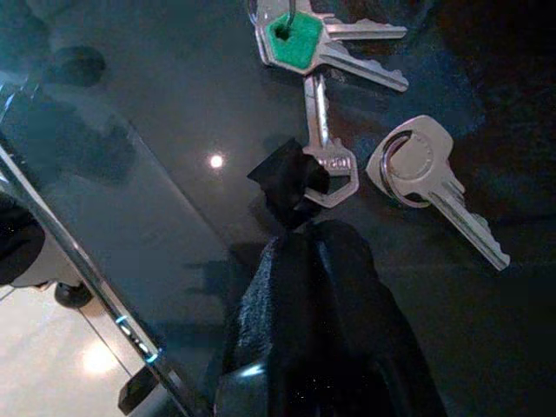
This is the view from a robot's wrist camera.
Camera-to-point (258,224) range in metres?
Roughly 0.113 metres.
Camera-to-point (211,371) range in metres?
Roughly 0.105 metres.
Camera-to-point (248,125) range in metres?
Roughly 0.116 metres.
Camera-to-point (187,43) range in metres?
Roughly 0.119 metres.
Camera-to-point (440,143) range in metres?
Roughly 0.105 metres.
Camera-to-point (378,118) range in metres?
Roughly 0.120 metres.
